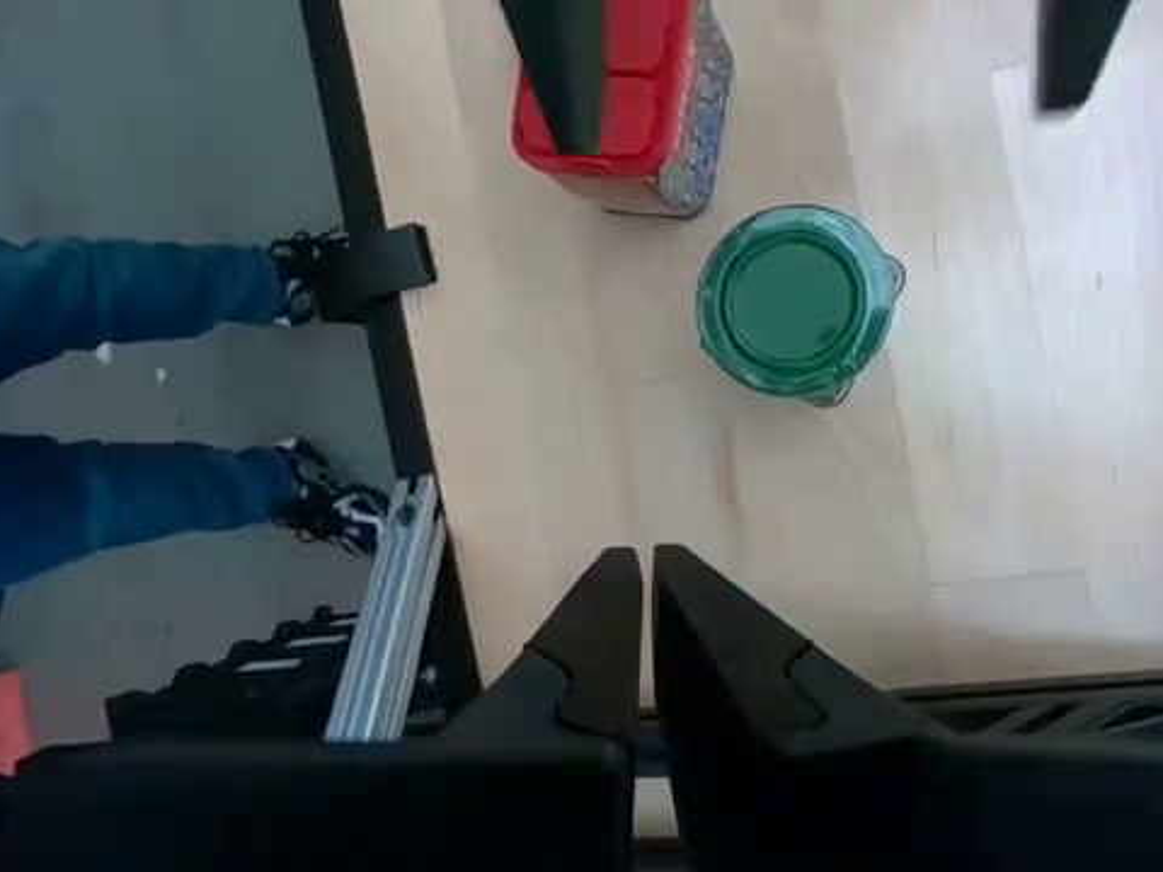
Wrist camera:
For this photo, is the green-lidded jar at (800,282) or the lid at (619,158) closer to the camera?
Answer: the green-lidded jar
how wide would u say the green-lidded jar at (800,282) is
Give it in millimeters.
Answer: 43 mm
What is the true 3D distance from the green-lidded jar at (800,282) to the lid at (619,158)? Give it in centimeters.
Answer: 6.9 cm
